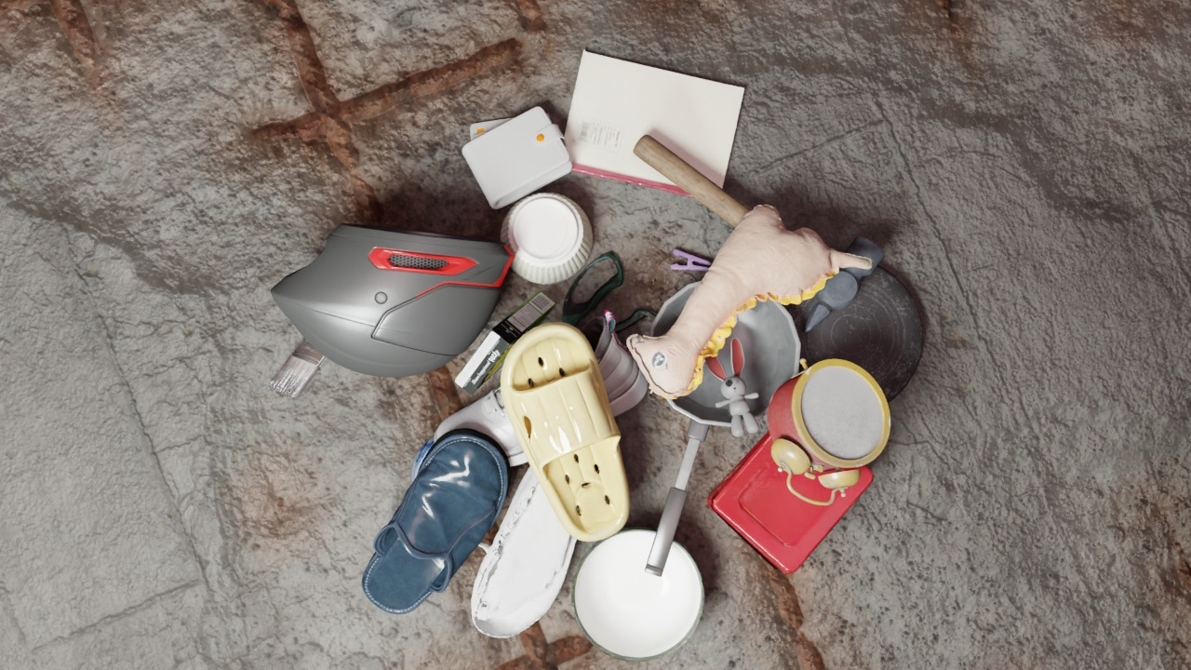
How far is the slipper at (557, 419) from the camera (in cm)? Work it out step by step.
Edge pixels: (536, 327), (602, 540)
True size parallel to the image plane ≈ 24.2 cm
Size in the image = √((602 − 536)² + (540 − 327)²) = 223 px
Focal length ≈ 850 px
Depth = focal length × true size / size in the image = 850 × 24.2 / 223 = 92.2 cm
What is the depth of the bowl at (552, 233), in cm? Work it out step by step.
Edge pixels: (547, 192), (547, 285)
True size parallel to the image plane ≈ 11.2 cm
Size in the image = 285 − 192 = 93 px
Depth = focal length × true size / size in the image = 850 × 11.2 / 93 = 102.4 cm
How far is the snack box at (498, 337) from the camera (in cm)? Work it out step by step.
Edge pixels: (545, 294), (459, 387)
True size parallel to the image plane ≈ 14.4 cm
Size in the image = √((545 − 459)² + (387 − 294)²) = 127 px
Depth = focal length × true size / size in the image = 850 × 14.4 / 127 = 96.4 cm
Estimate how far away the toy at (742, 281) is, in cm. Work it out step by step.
Edge pixels: (653, 392), (853, 254)
True size parallel to the image plane ≈ 27.3 cm
Size in the image = √((853 − 653)² + (392 − 254)²) = 243 px
Depth = focal length × true size / size in the image = 850 × 27.3 / 243 = 95.5 cm
